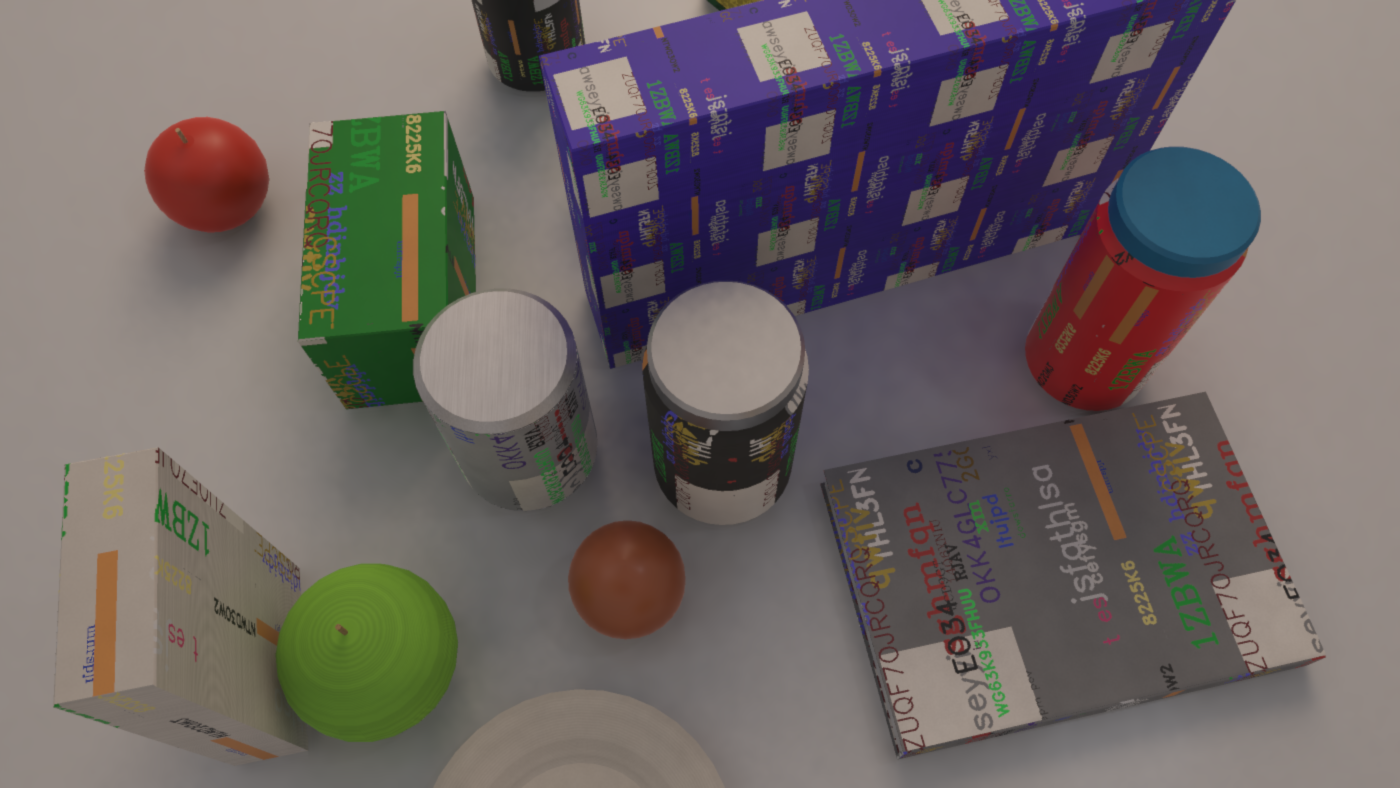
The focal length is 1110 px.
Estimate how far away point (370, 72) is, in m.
0.71
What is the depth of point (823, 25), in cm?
46.8
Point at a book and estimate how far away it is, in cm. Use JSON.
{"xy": [1062, 573], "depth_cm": 54.4}
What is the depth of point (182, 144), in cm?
61.0
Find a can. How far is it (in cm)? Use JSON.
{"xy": [508, 397], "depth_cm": 48.8}
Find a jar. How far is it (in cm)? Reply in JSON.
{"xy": [1141, 275], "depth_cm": 48.5}
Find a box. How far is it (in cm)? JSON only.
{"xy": [381, 249], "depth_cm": 55.6}
